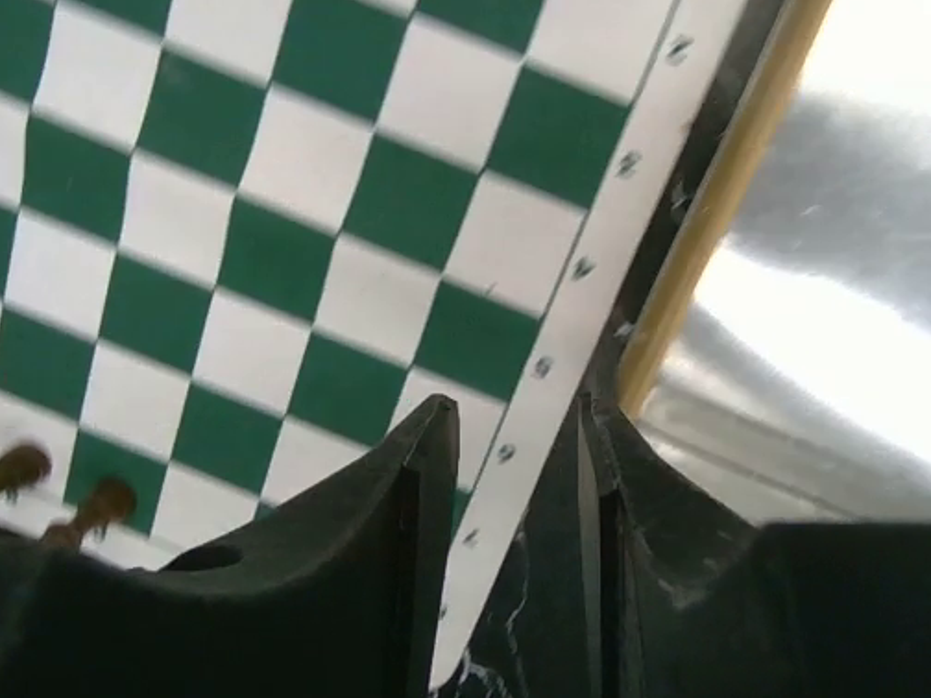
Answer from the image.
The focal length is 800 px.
<question>How big is the gap between the gripper tips and the board at pixel (229,124)?
(A) 2 in
(B) 4 in
(C) 7 in</question>
<answer>(C) 7 in</answer>
<question>How big is the gap between the gripper tips and the pawn at pixel (106,508)?
(A) 1 in
(B) 2 in
(C) 4 in
(D) 9 in</question>
<answer>(D) 9 in</answer>
